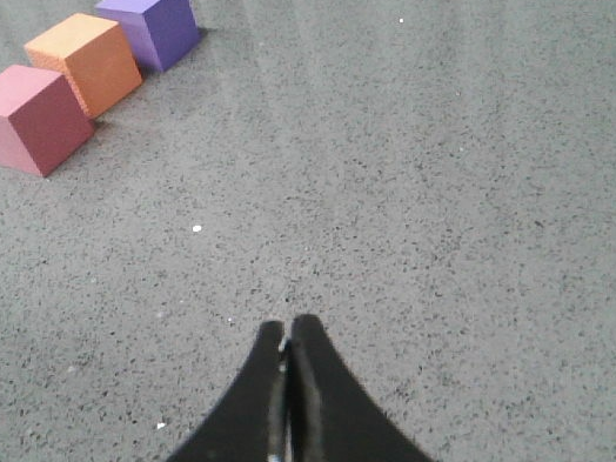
1. Check whether the distance from the camera to the spot at [476, 14] is below 34 cm. Yes or no?
No.
2. Find the distance between the tabletop at [444, 171] and the spot at [614, 450]. Use a full sentence.
A straight line from the tabletop at [444, 171] to the spot at [614, 450] would be 19 cm long.
3. Using depth, how far is the spot at [4, 307] from the spot at [544, 327]? Use a full sentence.
Going straight from the spot at [4, 307] to the spot at [544, 327] covers 32 cm.
4. Depth estimate for the spot at [528, 365], please. Use a full sentence.
Looking through the camera, the spot at [528, 365] is about 29 cm away.
5. What's the distance to the tabletop at [444, 171] from the camera position? Use a full sentence.
From the viewpoint of this photo, the tabletop at [444, 171] is 39 cm away.
